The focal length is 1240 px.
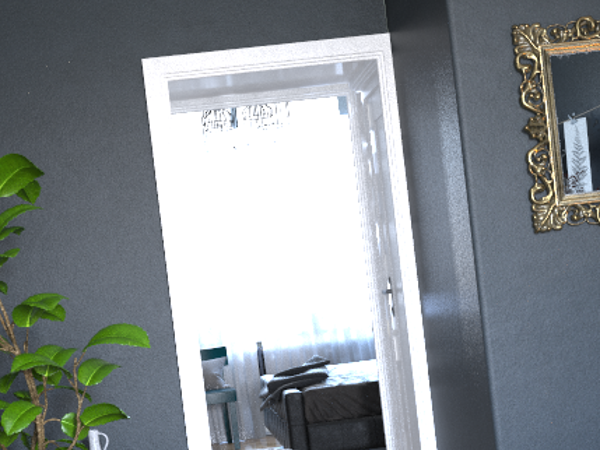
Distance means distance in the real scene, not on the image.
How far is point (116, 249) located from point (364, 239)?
1.60 m

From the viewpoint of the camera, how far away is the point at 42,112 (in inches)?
222

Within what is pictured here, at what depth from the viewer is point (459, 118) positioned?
4.68 meters

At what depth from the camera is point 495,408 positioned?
15.2 ft

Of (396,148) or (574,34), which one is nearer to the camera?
(574,34)

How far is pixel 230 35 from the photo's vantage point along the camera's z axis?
576 centimetres

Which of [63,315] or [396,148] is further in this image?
[396,148]

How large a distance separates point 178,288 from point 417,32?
154 cm

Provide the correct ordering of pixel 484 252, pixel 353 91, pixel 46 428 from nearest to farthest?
pixel 484 252
pixel 46 428
pixel 353 91

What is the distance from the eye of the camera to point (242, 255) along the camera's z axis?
404 inches

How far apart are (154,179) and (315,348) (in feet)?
15.8

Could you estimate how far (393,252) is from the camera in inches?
252

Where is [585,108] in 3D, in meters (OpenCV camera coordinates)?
(1.06, -0.43, 4.71)

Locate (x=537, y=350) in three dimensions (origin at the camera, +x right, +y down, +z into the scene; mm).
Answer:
(888, 470, 4651)

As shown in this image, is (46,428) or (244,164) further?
(244,164)

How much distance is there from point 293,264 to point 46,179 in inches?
190

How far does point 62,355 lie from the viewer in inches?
179

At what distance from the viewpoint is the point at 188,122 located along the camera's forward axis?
10.3 meters

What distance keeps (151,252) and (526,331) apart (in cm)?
184

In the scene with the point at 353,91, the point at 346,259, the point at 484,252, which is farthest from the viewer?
the point at 346,259

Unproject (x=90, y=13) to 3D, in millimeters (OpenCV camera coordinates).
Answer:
(-952, -954, 5702)

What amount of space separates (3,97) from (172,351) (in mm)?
1380

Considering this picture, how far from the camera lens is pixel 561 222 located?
184 inches
